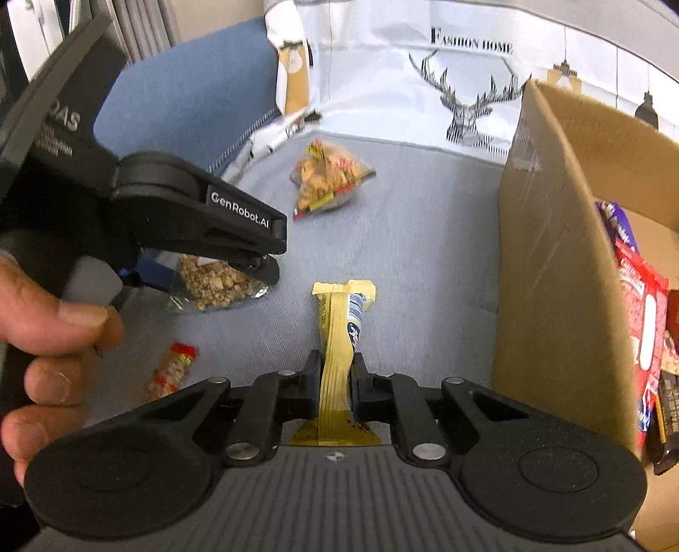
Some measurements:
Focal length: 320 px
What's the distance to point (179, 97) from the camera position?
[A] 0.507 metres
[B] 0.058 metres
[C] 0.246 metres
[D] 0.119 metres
[C] 0.246 metres
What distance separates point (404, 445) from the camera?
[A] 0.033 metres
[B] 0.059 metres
[B] 0.059 metres
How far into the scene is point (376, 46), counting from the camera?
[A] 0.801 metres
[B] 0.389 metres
[B] 0.389 metres
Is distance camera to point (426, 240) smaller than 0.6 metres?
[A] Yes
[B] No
[A] Yes
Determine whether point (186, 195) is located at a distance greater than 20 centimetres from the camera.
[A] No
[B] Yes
[A] No
